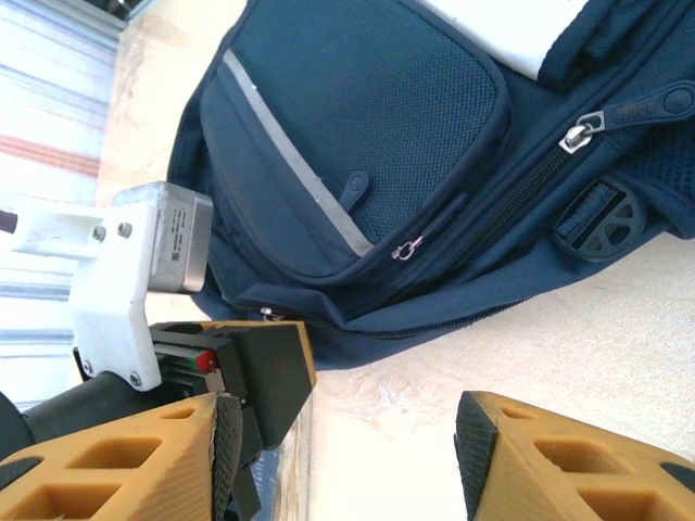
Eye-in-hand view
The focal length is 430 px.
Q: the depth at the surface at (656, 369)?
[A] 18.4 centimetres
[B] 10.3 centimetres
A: A
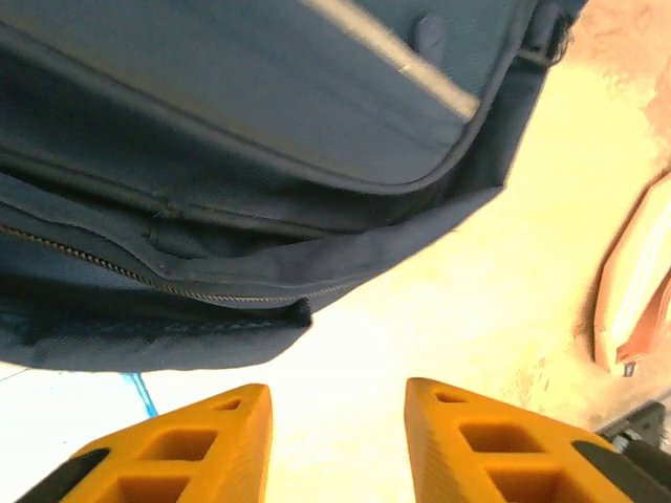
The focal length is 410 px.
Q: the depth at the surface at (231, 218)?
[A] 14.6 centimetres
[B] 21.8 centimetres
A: A
